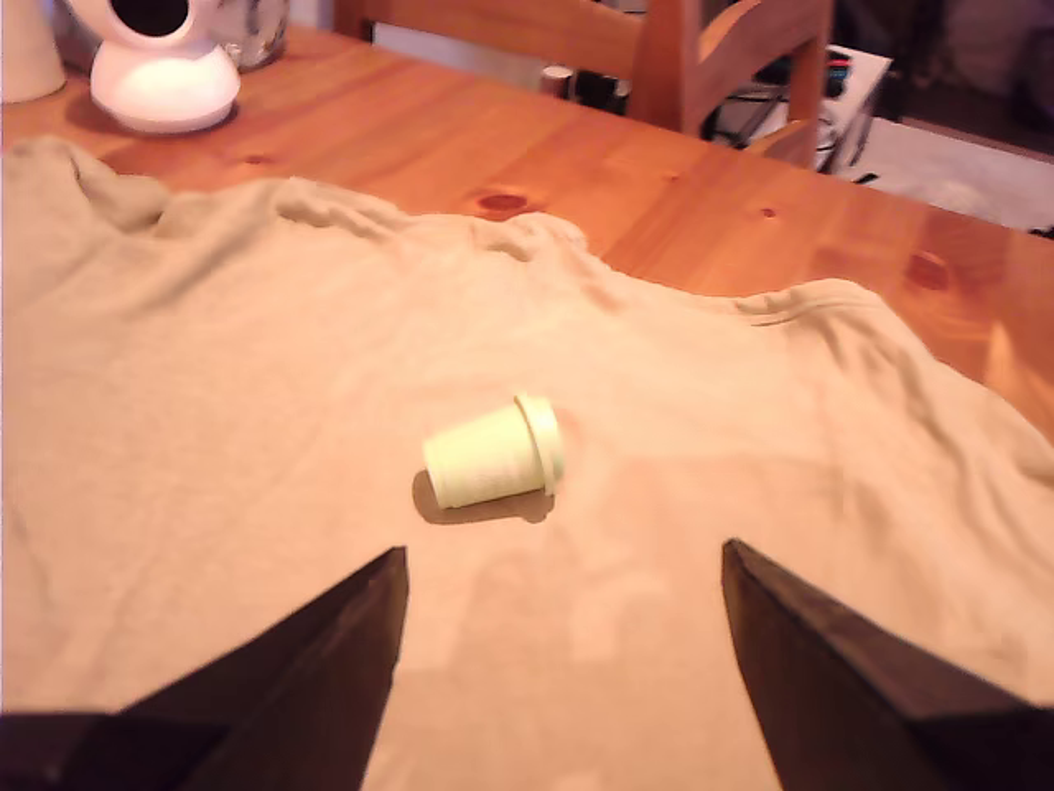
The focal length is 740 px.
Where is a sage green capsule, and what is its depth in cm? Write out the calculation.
Location: (494, 460)
Endpoints: (423, 460), (562, 441)
Span in the image = sqrt((562 - 423)^2 + (460 - 441)^2) = 140 px
Real span: about 4.5 cm
Distance = focal length * real span / span in the image = 740 * 4.5 / 140 = 23.8 cm
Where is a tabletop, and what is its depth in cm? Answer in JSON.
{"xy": [659, 165], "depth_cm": 45.9}
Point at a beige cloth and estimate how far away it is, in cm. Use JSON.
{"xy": [247, 414], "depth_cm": 27.2}
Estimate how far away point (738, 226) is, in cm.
40.9
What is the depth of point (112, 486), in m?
0.243
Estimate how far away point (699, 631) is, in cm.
22.2
